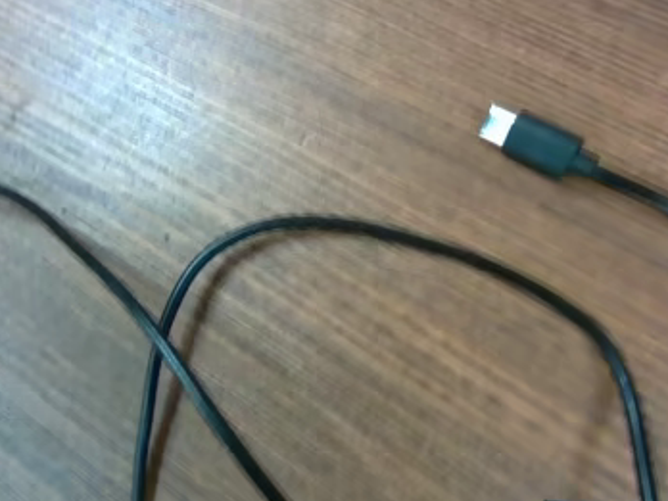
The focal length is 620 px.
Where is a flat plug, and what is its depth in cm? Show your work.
Pixel: (536, 139)
Edge pixels: (485, 118), (592, 171)
Size in the image = √((592 - 485)² + (171 - 118)²) = 119 px
Physical size ≈ 2.8 cm
Distance = focal length · physical size / size in the image = 620 · 2.8 / 119 = 14.6 cm
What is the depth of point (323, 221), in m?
0.163
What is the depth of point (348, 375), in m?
0.159
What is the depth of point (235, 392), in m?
0.166
